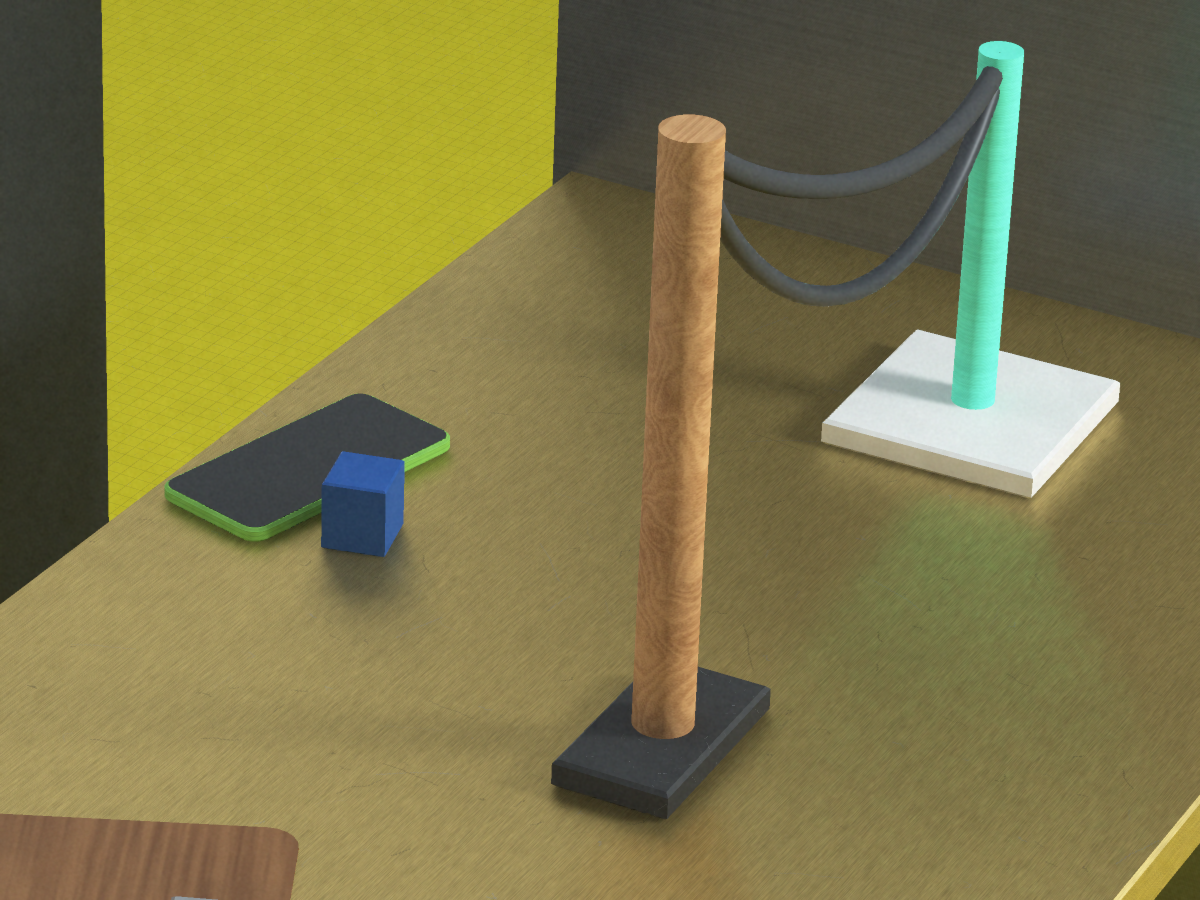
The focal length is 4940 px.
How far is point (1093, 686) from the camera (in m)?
2.39
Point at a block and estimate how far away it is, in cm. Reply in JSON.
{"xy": [362, 504], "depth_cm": 245.9}
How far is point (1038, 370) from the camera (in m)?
2.64
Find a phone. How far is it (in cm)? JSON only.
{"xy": [298, 465], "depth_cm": 253.5}
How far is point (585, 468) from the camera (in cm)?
256.0
